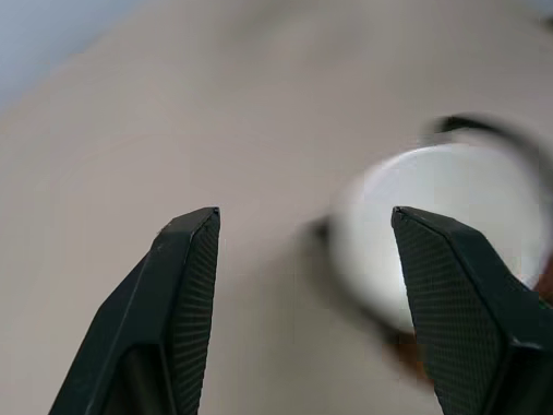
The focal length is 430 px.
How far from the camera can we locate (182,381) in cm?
6.8

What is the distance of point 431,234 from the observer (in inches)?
3.25

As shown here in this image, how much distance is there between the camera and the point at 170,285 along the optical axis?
2.61 inches

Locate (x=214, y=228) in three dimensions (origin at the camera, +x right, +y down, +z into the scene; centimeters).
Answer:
(-1.4, 0.5, 9.7)

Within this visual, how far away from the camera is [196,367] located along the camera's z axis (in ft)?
0.248

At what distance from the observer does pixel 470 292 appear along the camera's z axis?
0.222 feet

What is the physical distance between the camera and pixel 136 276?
6.9 centimetres

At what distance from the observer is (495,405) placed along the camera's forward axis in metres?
0.065

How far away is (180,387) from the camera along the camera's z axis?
0.067 meters

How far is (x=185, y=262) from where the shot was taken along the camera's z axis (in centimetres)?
7.1
